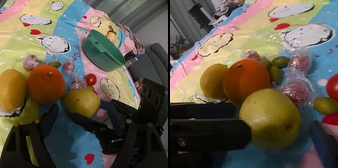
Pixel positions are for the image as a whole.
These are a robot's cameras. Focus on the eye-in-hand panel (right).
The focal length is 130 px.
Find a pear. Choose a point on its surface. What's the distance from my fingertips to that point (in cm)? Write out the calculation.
Where the fingertips would meet: at (272, 123), depth ≈ 12.9 cm
Pear: at (271, 118), depth ≈ 9.4 cm
Forward = object depth - fingertip depth = 9.4 - 12.9 = -3.5 cm
Right of the fingertips ≈ -0.1 cm
Down from the fingertips ≈ -1.4 cm
Distance = √(forward² + right² + down²) = √((-3.5)² + (-0.1)² + (-1.4)²) = 3.8 cm
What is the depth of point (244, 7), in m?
0.537
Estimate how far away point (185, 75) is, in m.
0.318
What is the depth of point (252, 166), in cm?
11.2
